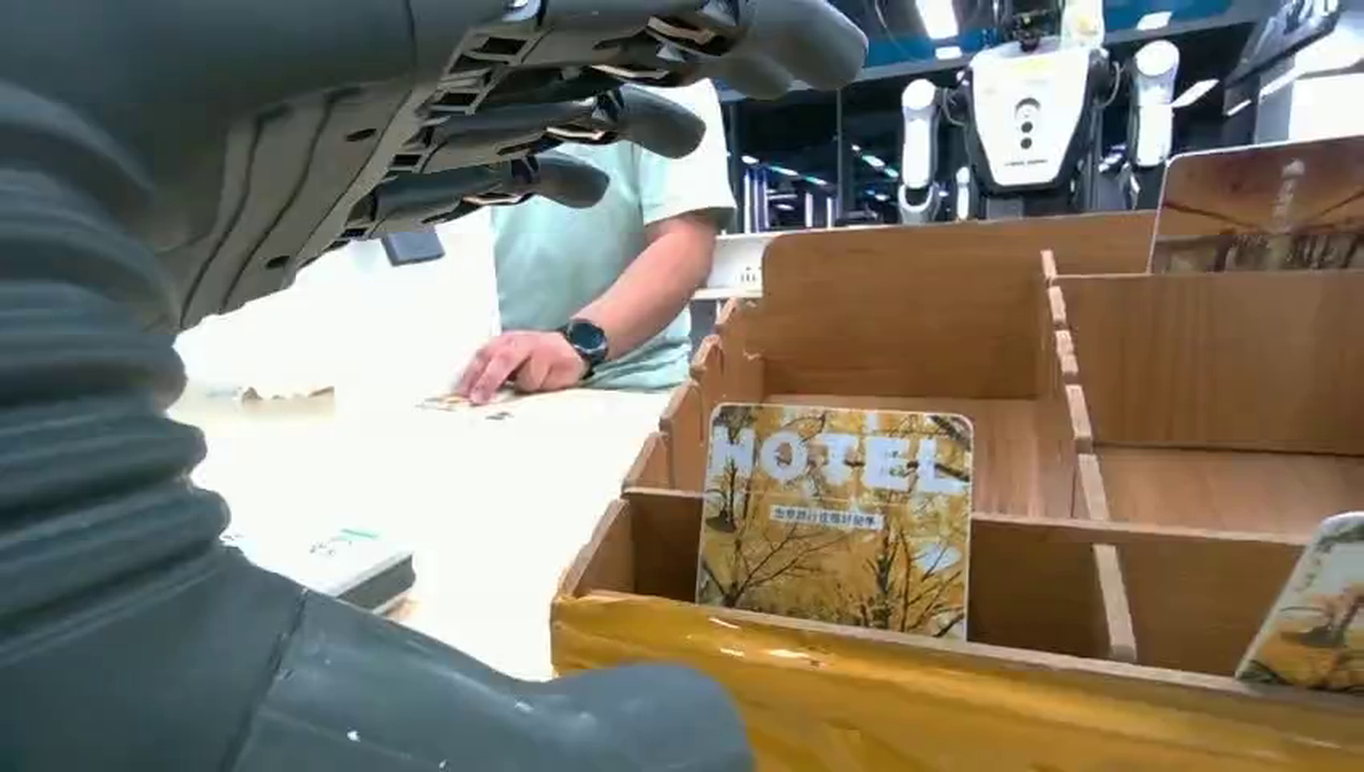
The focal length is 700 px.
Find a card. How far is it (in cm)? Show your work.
Location: (835, 529)
Edges: (703, 511), (968, 527)
Apparent span = √((968 − 703)² + (527 − 511)²) = 265 px
Actual span ≈ 5.5 cm
Distance from the camera = focal length × actual span / apparent span = 700 × 5.5 / 265 = 14.5 cm
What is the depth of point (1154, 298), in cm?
20.2
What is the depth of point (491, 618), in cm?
27.2
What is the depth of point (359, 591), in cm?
26.2
